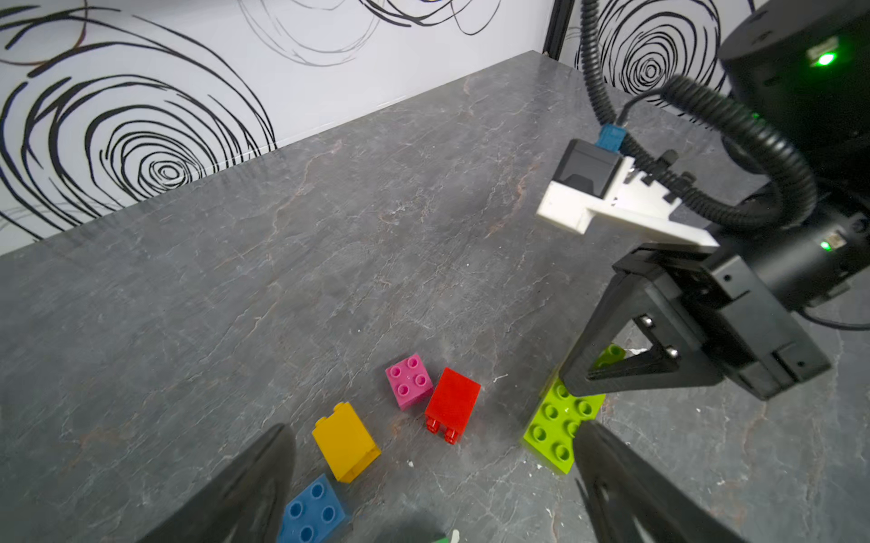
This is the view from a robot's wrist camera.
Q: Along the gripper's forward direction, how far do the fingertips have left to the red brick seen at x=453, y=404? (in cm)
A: 10.5
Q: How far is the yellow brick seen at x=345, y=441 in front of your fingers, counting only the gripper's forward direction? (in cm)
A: 8.4
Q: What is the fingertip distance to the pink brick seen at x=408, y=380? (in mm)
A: 168
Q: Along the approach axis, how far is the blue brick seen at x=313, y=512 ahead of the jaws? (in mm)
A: 54
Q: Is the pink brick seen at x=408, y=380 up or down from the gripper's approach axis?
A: down
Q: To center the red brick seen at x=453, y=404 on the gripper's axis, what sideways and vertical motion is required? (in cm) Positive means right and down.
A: (1.7, 10.3)
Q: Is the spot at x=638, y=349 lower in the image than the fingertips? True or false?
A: False.
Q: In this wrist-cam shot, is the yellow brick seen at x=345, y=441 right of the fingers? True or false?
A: False.
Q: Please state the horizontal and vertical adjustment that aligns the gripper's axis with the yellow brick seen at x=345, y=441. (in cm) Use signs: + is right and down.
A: (-6.3, 11.5)
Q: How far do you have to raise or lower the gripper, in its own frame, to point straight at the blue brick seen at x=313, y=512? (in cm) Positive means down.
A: 14.3
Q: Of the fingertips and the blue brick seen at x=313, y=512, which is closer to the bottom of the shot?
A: The blue brick seen at x=313, y=512.
